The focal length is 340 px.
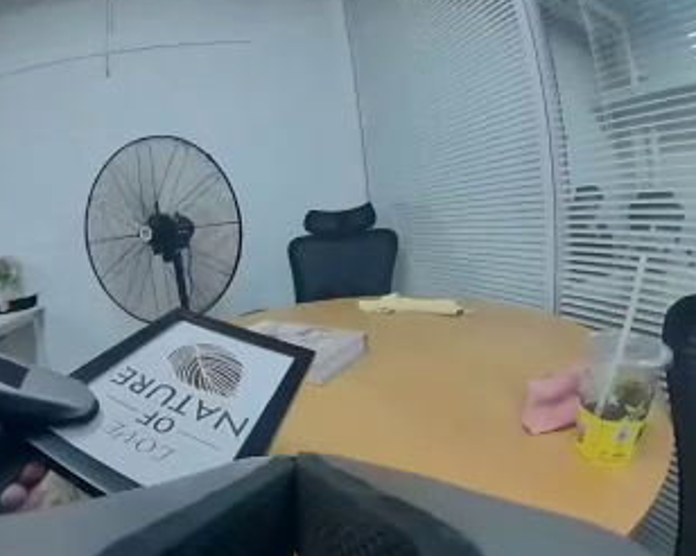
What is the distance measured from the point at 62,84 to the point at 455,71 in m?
2.023

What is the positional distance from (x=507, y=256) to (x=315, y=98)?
57.43 inches

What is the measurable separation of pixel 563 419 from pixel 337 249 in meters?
1.291

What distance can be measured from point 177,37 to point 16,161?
3.836 feet

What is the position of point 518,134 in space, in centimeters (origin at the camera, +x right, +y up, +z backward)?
(49.7, 41.0, -91.1)

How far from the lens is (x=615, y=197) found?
70.9 cm

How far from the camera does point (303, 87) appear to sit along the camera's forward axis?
1847 mm

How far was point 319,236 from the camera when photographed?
1.626 meters

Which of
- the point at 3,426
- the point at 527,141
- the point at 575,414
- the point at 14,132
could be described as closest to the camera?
the point at 3,426

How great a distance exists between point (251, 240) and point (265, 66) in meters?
1.033

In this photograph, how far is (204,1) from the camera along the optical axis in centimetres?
161.0

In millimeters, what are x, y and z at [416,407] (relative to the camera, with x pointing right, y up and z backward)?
(99, -181, -461)

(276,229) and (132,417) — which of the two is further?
(276,229)

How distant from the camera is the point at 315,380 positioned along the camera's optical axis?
548mm

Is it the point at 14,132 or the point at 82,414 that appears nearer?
the point at 82,414

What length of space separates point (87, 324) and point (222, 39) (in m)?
1.835

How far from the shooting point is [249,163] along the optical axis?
1.798m

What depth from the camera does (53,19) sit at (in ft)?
4.221

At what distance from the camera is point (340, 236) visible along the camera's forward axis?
1.611m

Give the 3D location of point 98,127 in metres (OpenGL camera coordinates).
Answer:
(-1.348, 0.844, -1.498)

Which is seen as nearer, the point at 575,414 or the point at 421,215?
the point at 575,414

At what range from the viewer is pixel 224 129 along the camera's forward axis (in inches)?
68.39

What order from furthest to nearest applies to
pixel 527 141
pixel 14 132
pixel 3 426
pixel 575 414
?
1. pixel 14 132
2. pixel 527 141
3. pixel 575 414
4. pixel 3 426
